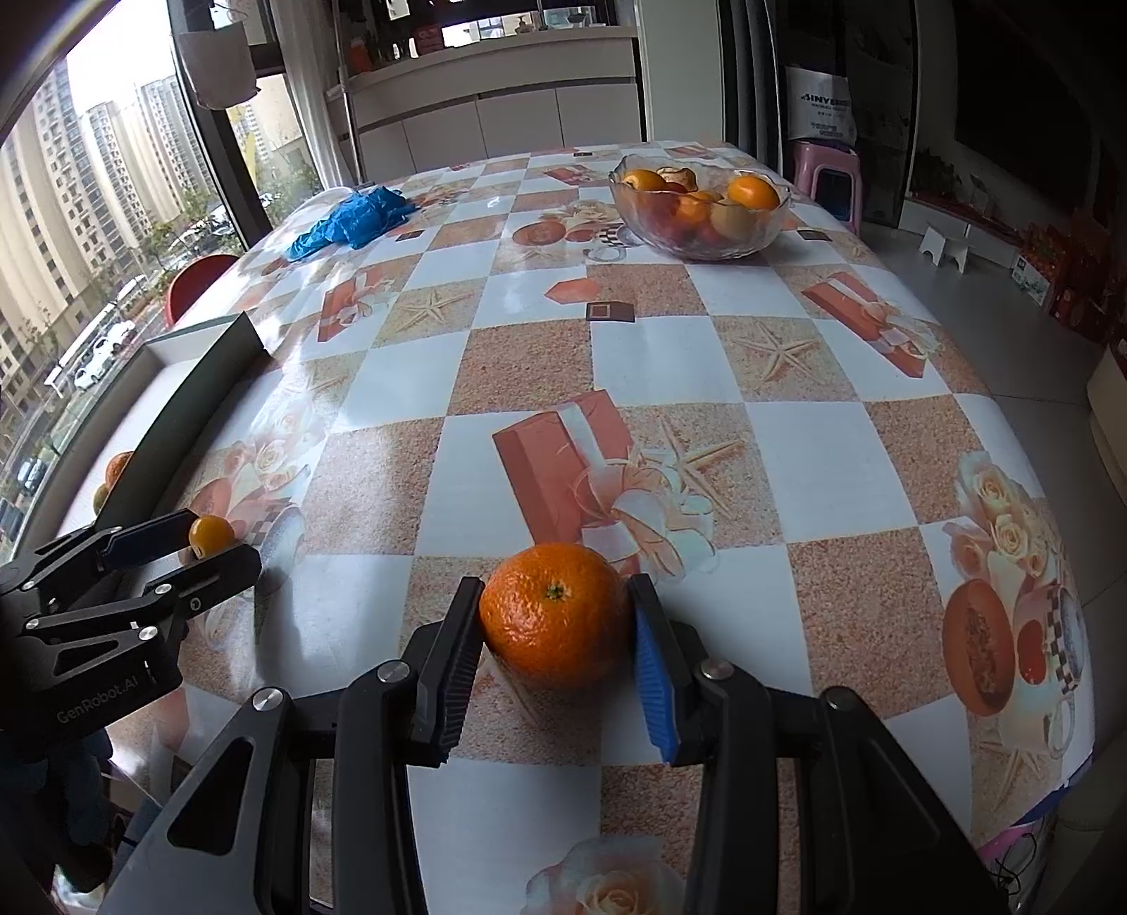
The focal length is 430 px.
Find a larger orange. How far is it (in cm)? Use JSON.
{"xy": [557, 623], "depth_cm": 9.1}
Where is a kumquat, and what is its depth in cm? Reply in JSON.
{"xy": [210, 535], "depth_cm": 14.2}
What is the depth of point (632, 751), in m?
0.099
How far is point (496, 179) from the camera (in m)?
0.431
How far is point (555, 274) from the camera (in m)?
0.248
